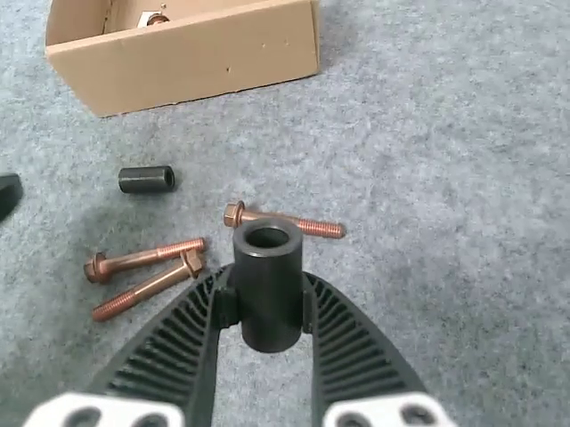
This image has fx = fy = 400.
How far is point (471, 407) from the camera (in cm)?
20.5
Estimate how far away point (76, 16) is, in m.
0.329
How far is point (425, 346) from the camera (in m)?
0.220
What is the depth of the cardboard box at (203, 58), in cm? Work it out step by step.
Real span ~ 18.8 cm
Edges: (48, 58), (318, 58)
Span in the image = 318 - 48 = 270 px
Distance = focal length * real span / span in the image = 400 * 18.8 / 270 = 27.9 cm
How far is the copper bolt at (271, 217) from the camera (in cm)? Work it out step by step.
Real span ~ 7.5 cm
Edges: (225, 212), (342, 226)
Span in the image = sqrt((342 - 225)**2 + (226 - 212)**2) = 118 px
Distance = focal length * real span / span in the image = 400 * 7.5 / 118 = 25.4 cm
